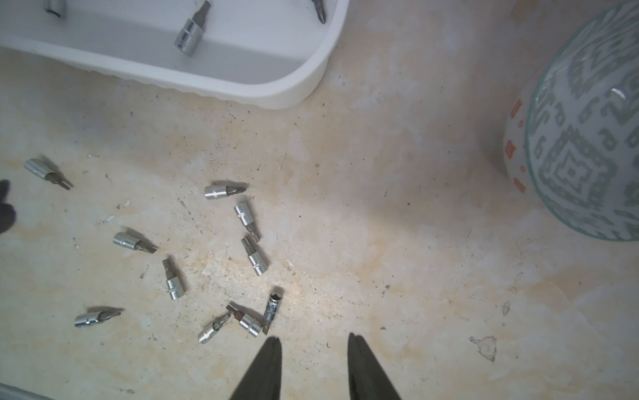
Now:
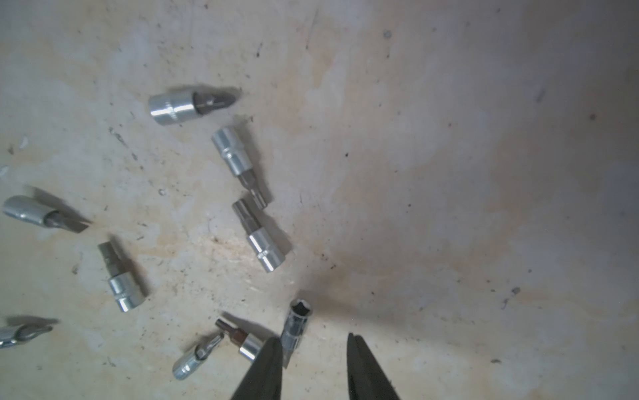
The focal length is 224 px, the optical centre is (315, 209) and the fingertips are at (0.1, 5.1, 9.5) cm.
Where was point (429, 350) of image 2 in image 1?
[347, 322]
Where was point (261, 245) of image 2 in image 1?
[255, 261]
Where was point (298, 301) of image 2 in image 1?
[274, 293]
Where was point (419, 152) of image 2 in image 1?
[334, 216]
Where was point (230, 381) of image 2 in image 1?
[231, 348]
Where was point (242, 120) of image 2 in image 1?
[248, 198]
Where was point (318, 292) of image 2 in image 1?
[285, 288]
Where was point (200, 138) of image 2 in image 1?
[226, 205]
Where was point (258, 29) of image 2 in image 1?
[258, 159]
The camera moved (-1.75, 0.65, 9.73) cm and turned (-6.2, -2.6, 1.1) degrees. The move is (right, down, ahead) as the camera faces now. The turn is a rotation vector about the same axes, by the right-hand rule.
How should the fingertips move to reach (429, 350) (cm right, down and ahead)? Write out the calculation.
In image 1: (347, 322)
Lens distortion: small
Corrected for the turn = (347, 322) rotated by (6.2, 2.6, -1.1) degrees = (358, 293)
Parallax in x = 358 − 429 = -71 px
Pixels from centre = 358 − 315 = 43 px
Depth = (focal length × move right − pixels from centre × move ahead) / parallax = (224 × (-1.75) − 43 × 9.73) / (-71) = (-392 − 418.39) / (-71) = -810.39 / (-71) = 11.4 cm
Right of the camera ≈ 5.8 cm
Down from the camera ≈ 6.7 cm
From the fingertips = (right, down, depth) − fingertips = (5.8, 6.7, 11.4) − (0.1, 5.1, 9.5) = (5.7, 1.6, 1.9) cm
Between the fingers? no
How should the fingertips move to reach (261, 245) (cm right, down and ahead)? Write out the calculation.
In image 1: (255, 261)
Lens distortion: small
Corrected for the turn = (255, 261) rotated by (6.2, 2.6, -1.1) degrees = (268, 237)
Parallax in y = 237 − 245 = -8 px, too small to triangulate
Depth by eye ≈ 10.1 cm
Right of the camera = (x − centre x) × depth / focal length = (261 − 315) × 10.1 / 224 = -2.4 cm
Down from the camera = (y − centre y) × depth / focal length = (245 − 209) × 10.1 / 224 = 1.6 cm
From the fingertips = (right, down, depth) − fingertips = (-2.4, 1.6, 10.1) − (0.1, 5.1, 9.5) = (-2.5, -3.5, 0.6) cm
Between the fingers? no
